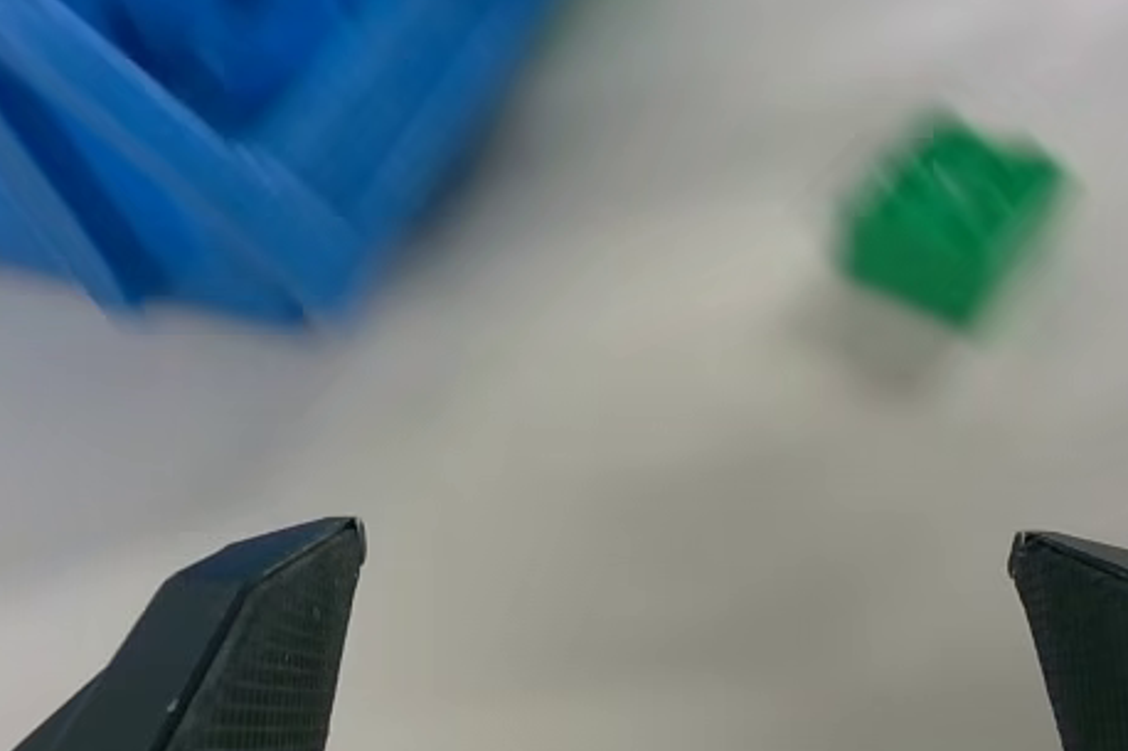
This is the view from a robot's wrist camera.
Judging from the image, how far is the green block from the blue bin?
(A) 216 millimeters (B) 148 millimeters (C) 70 millimeters (D) 102 millimeters
-> (B)
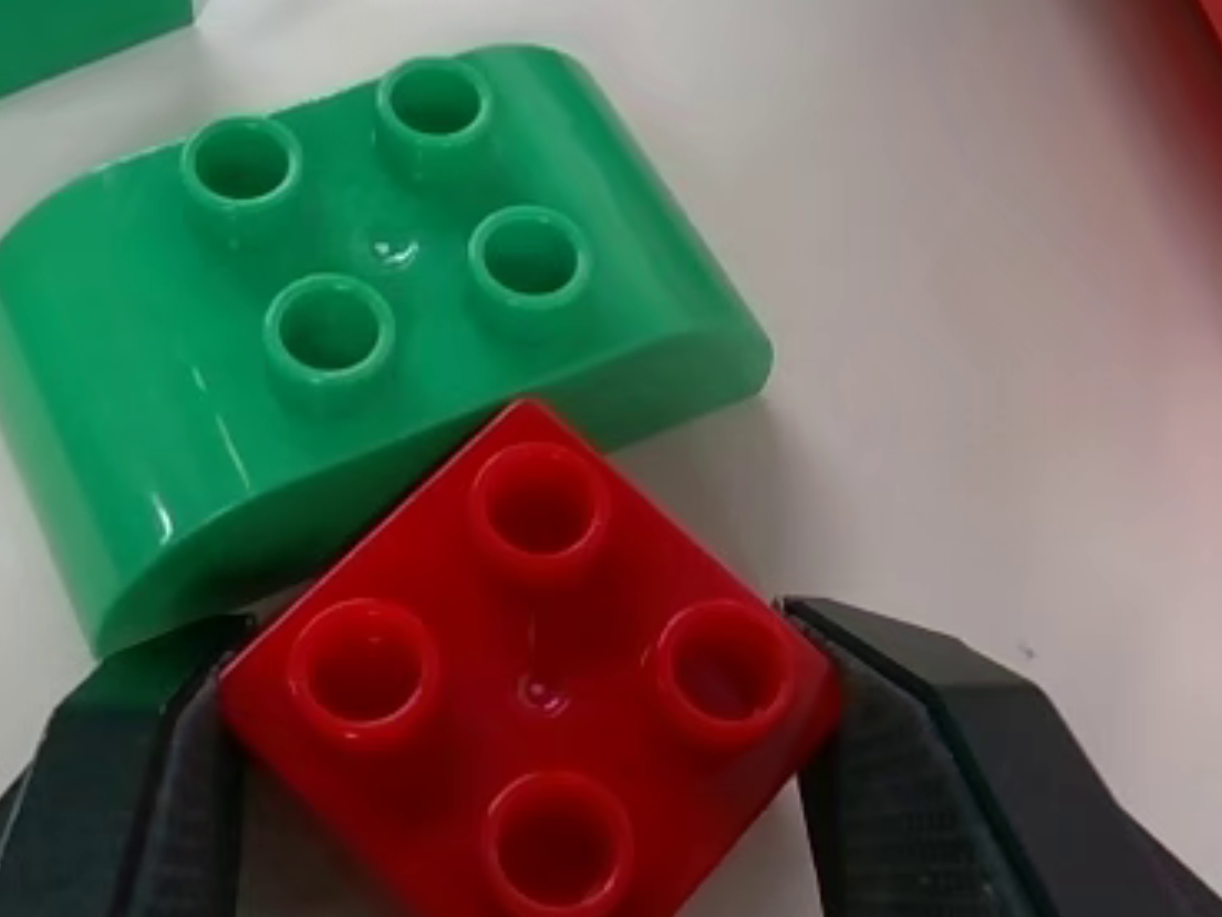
Judging from the image, how far is the small red block @ [539, 709] from the rounded green block @ [360, 330]?
(A) 47 millimeters (B) 30 millimeters (C) 19 millimeters (D) 76 millimeters
-> (B)
